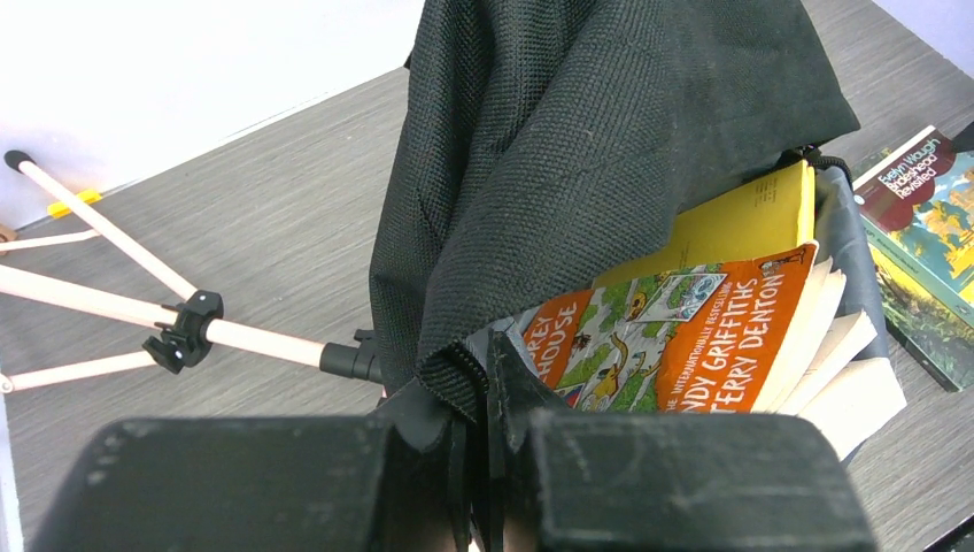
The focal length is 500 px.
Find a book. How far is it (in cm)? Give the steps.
Position in the image: (935, 336)
Opposite edges: (898, 340), (938, 300)
Span in the image = sqrt((938 - 898)^2 + (340 - 300)^2) = 57 px
True span: about 5.5 cm
Distance from the camera = focal length * true span / span in the image = 500 * 5.5 / 57 = 48.2 cm
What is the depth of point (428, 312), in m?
0.104
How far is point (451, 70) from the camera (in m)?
0.125
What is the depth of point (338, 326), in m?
0.502
